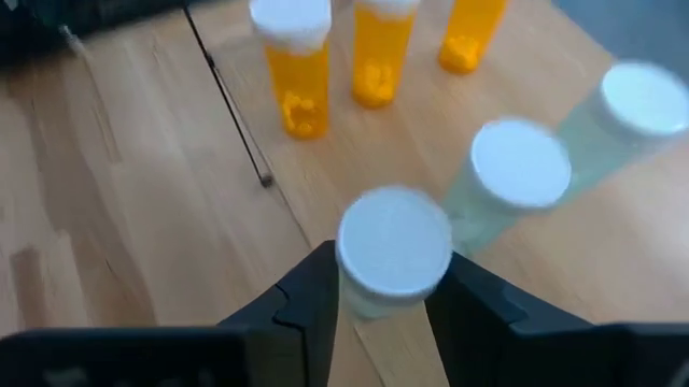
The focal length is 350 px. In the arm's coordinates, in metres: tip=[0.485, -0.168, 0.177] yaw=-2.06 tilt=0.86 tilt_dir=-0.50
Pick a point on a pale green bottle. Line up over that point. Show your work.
Pale green bottle: at (393, 253)
Going straight down, the gripper lands at: (385, 253)
Gap right in the image ≈ -0.002 m
Gap up in the image ≈ -0.011 m
Image right, in the arm's axes = (cos(yaw), sin(yaw)) = (cos(-2.06), sin(-2.06)) = (-0.470, -0.883)
Image up, in the arm's axes = (-sin(yaw), cos(yaw)) = (0.883, -0.470)
Move = gap right · image right + gap up · image up = -0.002 · (-0.470, -0.883) + (-0.011) · (0.883, -0.470) = (-0.009, 0.007) m
Target = tip + move = (0.485, -0.168) + (-0.009, 0.007) = (0.476, -0.161) m
Length of the move = √((-0.009)² + 0.007²) = 0.011 m
Lined up to begin with (within 0.02 m)? 0.011 < 0.02, so yes
